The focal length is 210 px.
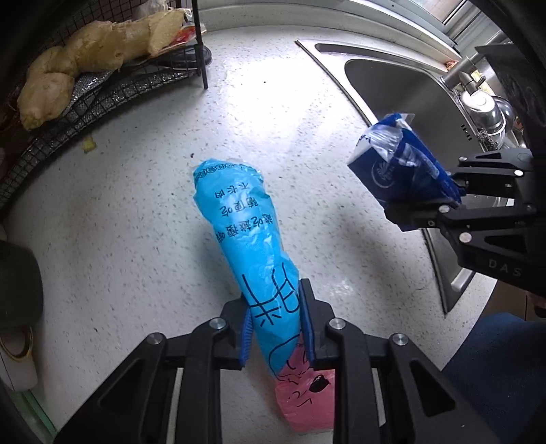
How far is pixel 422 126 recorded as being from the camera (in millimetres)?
423

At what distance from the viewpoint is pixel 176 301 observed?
0.147m

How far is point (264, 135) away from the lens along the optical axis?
0.187 m

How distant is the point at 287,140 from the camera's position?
19.0 cm

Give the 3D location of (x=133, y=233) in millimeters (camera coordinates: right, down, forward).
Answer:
(-122, 3, 149)

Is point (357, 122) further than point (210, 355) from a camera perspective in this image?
Yes

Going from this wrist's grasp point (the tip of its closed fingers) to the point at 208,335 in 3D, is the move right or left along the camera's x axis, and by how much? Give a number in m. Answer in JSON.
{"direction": "left", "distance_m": 0.026}

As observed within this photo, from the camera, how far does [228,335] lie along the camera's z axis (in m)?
0.075

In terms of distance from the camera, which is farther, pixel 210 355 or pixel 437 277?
pixel 437 277

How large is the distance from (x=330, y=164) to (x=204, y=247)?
14.0 cm

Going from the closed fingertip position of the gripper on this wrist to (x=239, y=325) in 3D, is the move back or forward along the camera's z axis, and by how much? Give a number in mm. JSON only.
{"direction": "back", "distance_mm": 50}

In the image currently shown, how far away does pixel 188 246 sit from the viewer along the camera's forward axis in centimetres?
15.7

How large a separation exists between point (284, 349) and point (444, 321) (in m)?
0.257

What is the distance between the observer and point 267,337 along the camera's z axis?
0.094 meters

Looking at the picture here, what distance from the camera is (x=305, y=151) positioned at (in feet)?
0.629

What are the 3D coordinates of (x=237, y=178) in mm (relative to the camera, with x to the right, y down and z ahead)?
(-19, -25, 99)

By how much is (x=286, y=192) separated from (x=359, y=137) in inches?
4.65

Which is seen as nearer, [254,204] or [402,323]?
[254,204]

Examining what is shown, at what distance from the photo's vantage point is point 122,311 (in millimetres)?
134

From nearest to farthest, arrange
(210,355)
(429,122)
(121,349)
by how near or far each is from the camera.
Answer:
(210,355)
(121,349)
(429,122)

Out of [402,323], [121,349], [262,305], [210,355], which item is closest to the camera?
[210,355]

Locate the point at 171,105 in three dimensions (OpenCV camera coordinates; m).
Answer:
(-0.112, -0.133, 0.174)

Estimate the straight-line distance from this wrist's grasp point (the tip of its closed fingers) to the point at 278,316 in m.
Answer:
0.037

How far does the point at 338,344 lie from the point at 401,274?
16.3 centimetres

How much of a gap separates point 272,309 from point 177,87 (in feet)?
0.803

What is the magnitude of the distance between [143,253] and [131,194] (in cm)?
5.5

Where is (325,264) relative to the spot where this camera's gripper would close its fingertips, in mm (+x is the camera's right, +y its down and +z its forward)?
(43, -5, 45)
